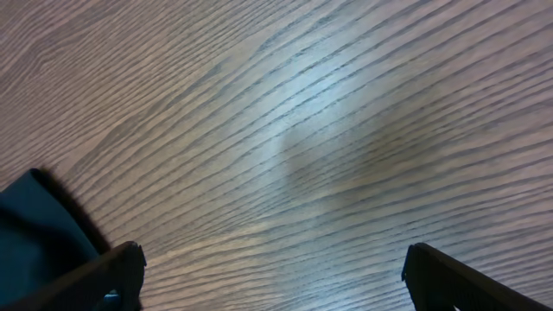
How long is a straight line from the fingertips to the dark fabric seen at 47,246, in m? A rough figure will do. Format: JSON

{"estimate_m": 0.30}

